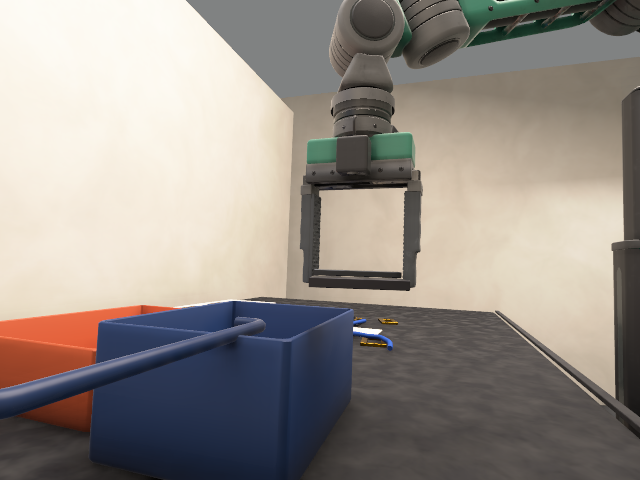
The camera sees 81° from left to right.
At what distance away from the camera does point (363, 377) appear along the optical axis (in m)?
0.66

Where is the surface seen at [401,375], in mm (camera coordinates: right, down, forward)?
(146, 243, 676)

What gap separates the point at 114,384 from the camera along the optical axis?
347mm

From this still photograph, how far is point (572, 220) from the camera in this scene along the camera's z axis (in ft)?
9.52

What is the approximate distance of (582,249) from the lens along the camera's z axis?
286.5cm

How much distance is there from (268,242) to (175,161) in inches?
40.19

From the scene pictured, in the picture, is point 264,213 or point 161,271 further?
point 264,213

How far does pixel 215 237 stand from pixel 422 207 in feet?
6.33

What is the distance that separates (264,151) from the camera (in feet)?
8.30

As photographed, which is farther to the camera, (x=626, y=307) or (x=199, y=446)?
(x=626, y=307)

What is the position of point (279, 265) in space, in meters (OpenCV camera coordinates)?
(-0.298, 0.188, 2.783)

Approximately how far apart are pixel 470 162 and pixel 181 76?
7.806 ft

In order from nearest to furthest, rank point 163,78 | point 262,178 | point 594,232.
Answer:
point 163,78 < point 262,178 < point 594,232

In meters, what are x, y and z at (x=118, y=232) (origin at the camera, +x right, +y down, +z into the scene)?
(-0.752, -0.028, 1.410)

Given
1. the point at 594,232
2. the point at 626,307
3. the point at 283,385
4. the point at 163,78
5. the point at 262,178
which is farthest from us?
the point at 594,232

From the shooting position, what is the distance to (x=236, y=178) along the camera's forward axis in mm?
2197

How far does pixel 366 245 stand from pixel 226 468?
3.12 metres

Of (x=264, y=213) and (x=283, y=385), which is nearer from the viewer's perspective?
(x=283, y=385)

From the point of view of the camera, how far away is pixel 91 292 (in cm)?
130.5

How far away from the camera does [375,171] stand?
1.254 feet

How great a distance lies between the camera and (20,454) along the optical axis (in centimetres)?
36.2

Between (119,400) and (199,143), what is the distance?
5.559 ft

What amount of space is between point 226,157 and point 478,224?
83.16 inches
